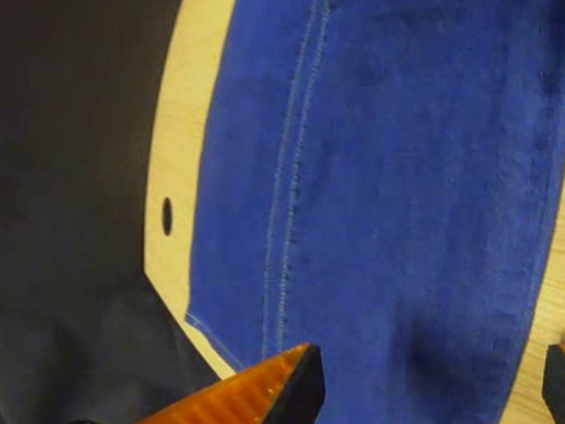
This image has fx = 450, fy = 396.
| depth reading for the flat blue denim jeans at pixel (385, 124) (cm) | 23 |
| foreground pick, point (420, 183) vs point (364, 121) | point (420, 183) |
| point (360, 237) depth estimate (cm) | 24 |
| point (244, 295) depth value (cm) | 39 |
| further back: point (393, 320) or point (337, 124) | point (337, 124) |
